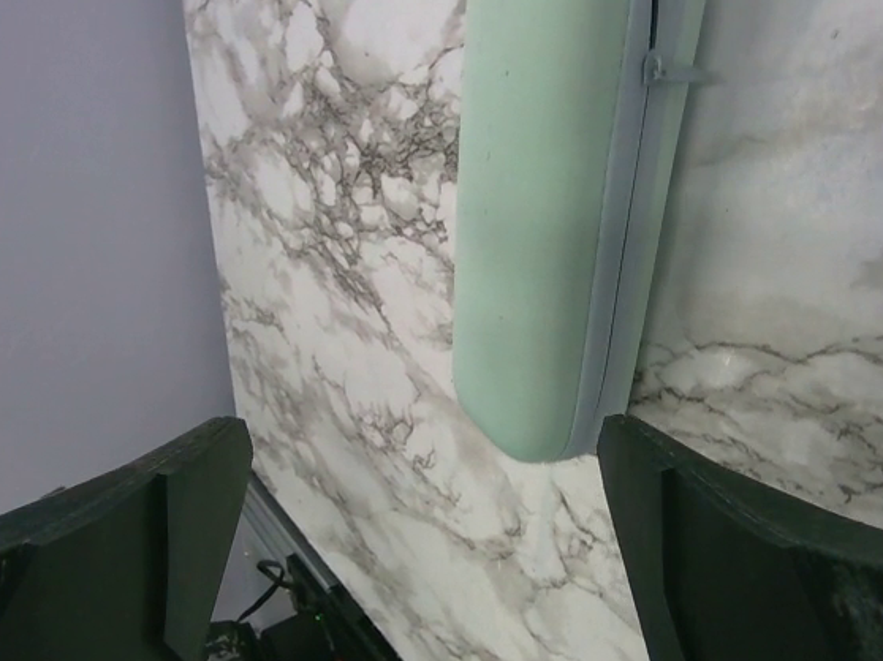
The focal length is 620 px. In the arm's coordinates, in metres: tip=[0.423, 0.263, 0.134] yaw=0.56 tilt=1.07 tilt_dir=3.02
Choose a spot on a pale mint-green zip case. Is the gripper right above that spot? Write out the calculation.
Pale mint-green zip case: pixel (579, 51)
Spot straight below the gripper: (706, 347)
Gap right in the image ~ -0.007 m
Gap up in the image ~ 0.089 m
Image right, in the arm's axes = (cos(yaw), sin(yaw)) = (cos(0.56), sin(0.56)) = (0.847, 0.531)
Image up, in the arm's axes = (-sin(yaw), cos(yaw)) = (-0.531, 0.847)
Move = gap right * image right + gap up * image up = -0.007 * (0.847, 0.531) + 0.089 * (-0.531, 0.847) = (-0.053, 0.072) m
Target = tip + move = (0.423, 0.263) + (-0.053, 0.072) = (0.370, 0.335) m
Length of the move = sqrt((-0.053)**2 + 0.072**2) = 0.089 m
Lined up (within 0.02 m)? 0.089 >= 0.02, so no
